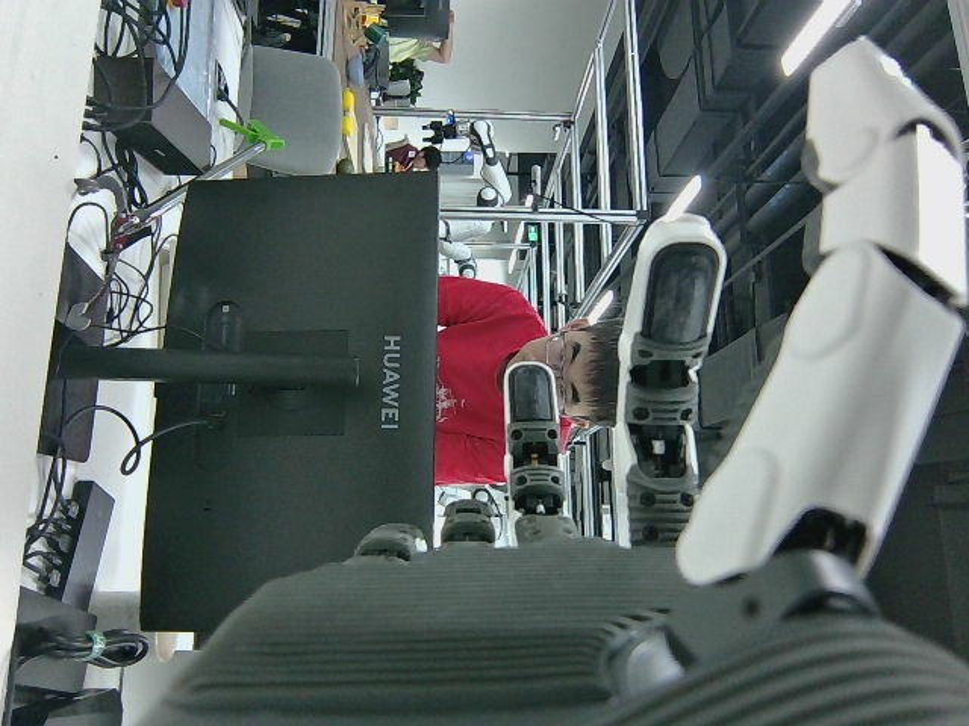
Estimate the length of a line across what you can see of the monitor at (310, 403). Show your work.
Real size ~ 32.3 cm
Endpoints: (157, 400), (433, 406)
Size in the image = sqrt((433 - 157)**2 + (406 - 400)**2) = 276 px
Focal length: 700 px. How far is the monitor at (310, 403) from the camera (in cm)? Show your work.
Depth = focal length * real size / size in the image = 700 * 32.3 / 276 = 81.9 cm
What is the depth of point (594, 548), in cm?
11.9
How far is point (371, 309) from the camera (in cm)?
81.5
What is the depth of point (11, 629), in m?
0.564
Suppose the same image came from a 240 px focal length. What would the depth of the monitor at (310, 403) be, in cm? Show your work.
Depth = focal length * real size / size in the image = 240 * 32.3 / 276 = 28.1 cm
